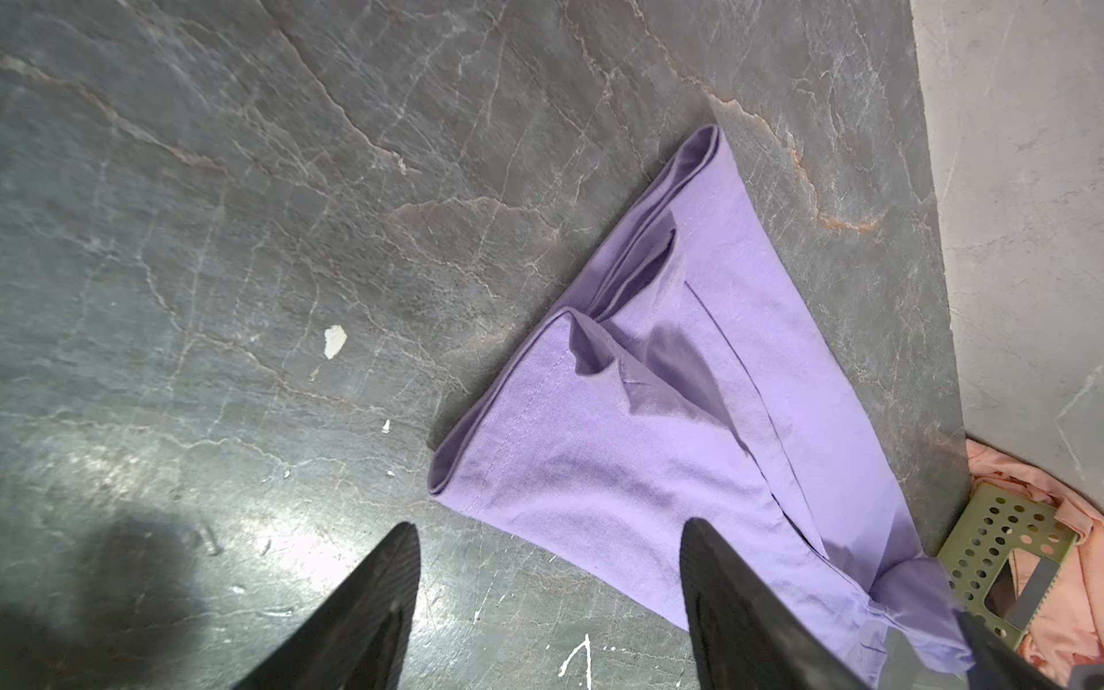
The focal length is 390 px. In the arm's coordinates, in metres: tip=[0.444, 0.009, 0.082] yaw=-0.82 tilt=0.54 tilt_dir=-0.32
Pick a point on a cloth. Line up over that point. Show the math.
Cloth: pixel (623, 439)
Spot straight below the gripper: (472, 438)
Error right in the picture ~ 0.075 m
Error up in the picture ~ -0.021 m
Picture right, in the arm's axes = (cos(yaw), sin(yaw)) = (cos(-0.82), sin(-0.82)) = (0.682, -0.731)
Picture up, in the arm's axes = (-sin(yaw), cos(yaw)) = (0.731, 0.682)
Move = error right * picture right + error up * picture up = 0.075 * (0.682, -0.731) + (-0.021) * (0.731, 0.682) = (0.036, -0.069) m
New position = tip + move = (0.444, 0.009) + (0.036, -0.069) = (0.480, -0.060) m
Length of the move = sqrt(0.036**2 + (-0.069)**2) = 0.078 m
Lined up before moving (within 0.02 m)? 0.078 >= 0.02, so no
